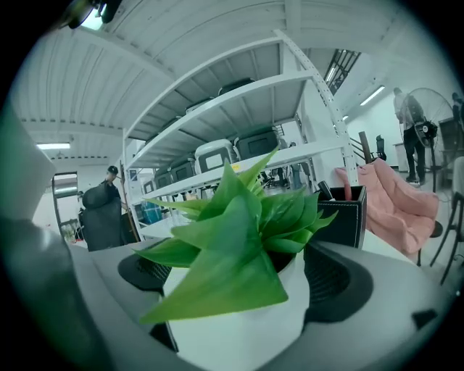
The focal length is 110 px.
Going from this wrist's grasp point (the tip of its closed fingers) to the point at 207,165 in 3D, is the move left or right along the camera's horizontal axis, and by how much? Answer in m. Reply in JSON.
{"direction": "left", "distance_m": 0.189}

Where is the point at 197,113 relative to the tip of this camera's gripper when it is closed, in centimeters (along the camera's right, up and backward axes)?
(-23.1, 52.0, -50.8)

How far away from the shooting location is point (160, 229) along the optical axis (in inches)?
42.25

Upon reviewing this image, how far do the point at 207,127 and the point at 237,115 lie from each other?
11.30 inches

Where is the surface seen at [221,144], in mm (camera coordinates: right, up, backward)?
(-92, 293, -750)

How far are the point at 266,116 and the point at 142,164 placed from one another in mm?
1512

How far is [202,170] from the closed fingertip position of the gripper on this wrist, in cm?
74.8

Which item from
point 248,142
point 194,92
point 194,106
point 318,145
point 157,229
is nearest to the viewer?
point 318,145

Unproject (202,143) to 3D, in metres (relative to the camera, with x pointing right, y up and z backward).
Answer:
(-0.358, 0.471, -1.165)

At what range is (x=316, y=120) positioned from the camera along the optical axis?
2.437 feet

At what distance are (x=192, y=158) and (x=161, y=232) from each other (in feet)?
2.76

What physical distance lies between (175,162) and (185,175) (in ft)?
0.54

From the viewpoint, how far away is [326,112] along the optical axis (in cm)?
70.0

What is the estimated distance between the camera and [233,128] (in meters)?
1.00

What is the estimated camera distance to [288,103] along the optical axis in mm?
701

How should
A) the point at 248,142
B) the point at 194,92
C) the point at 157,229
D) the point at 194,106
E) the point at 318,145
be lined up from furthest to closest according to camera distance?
the point at 157,229 → the point at 194,92 → the point at 194,106 → the point at 248,142 → the point at 318,145

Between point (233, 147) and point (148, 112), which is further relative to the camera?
point (148, 112)

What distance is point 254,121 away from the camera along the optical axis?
94.7cm

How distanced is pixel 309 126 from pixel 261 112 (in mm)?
448

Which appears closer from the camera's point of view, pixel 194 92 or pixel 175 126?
pixel 175 126

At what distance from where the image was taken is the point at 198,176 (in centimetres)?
64.8

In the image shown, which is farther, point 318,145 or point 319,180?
point 319,180

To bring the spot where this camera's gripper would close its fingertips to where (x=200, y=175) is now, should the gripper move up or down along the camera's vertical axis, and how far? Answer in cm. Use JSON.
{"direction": "up", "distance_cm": 11.7}

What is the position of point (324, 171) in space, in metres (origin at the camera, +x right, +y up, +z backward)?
(0.771, 0.116, -0.783)

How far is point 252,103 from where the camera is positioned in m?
0.67

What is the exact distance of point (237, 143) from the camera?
70.4 centimetres

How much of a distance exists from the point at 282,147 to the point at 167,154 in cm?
121.9
